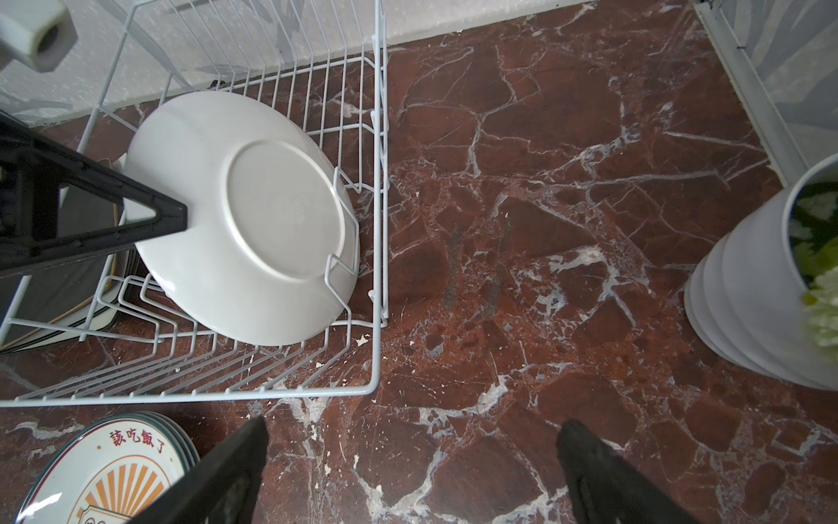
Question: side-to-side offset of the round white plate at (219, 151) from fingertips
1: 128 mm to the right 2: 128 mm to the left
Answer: 2

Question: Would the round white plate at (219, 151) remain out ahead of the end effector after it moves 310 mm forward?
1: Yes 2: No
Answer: 2

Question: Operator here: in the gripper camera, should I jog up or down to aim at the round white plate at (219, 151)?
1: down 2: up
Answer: 2

